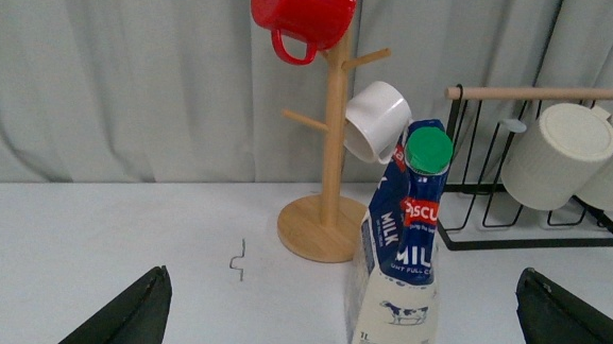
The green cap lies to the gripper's right.
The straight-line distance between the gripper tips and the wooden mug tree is 16.4in.
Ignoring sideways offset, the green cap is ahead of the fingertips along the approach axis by 6.8in.
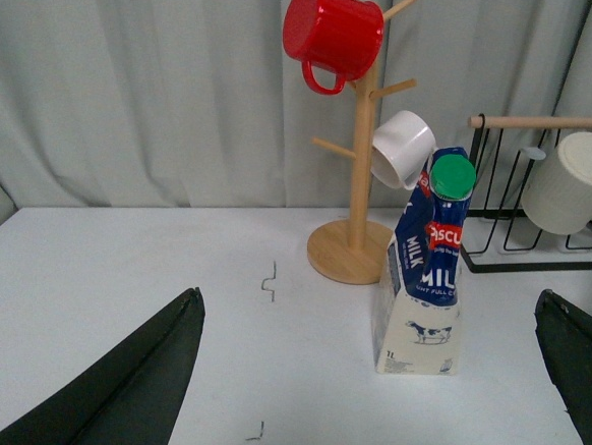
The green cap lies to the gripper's right.
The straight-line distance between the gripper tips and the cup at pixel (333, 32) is 11.4in.
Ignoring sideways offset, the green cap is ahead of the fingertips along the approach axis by 6.7in.
